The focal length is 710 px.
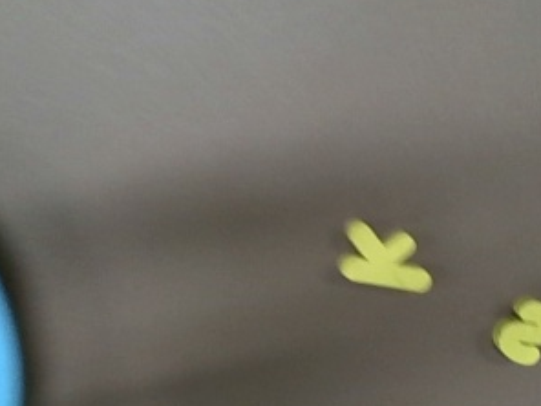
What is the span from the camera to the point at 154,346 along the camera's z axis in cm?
26.9

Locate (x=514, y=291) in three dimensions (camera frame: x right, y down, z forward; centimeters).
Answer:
(9.5, 3.5, 28.0)

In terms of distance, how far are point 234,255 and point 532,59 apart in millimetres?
129

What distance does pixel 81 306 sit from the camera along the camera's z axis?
10.42 inches

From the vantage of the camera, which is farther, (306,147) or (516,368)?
(516,368)

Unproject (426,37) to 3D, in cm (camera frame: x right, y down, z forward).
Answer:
(5.5, -5.8, 26.3)

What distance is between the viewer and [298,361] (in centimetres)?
27.6

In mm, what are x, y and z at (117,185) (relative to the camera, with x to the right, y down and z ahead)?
(-56, -6, 260)

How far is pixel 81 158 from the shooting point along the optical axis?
0.843 feet

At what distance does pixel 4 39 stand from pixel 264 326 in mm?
140

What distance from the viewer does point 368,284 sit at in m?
0.274

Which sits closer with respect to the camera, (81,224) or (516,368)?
(81,224)

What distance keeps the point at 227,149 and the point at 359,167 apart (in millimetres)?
49

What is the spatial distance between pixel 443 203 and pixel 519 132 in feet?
0.124

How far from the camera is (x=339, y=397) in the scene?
0.280 m

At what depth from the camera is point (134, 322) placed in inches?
10.53

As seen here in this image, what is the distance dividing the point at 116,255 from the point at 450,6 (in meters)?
0.149

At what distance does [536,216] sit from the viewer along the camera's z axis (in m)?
0.276

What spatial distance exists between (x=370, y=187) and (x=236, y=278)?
6.1cm

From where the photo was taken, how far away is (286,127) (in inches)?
10.33

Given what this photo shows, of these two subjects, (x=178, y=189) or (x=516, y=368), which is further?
(x=516, y=368)
